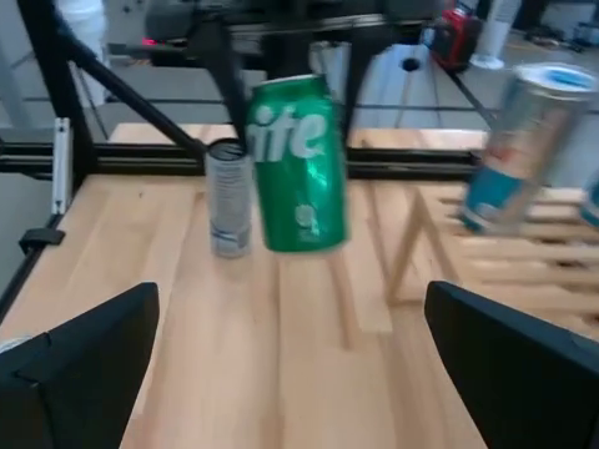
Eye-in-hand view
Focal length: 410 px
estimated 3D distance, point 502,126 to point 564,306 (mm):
142
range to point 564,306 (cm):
32.1
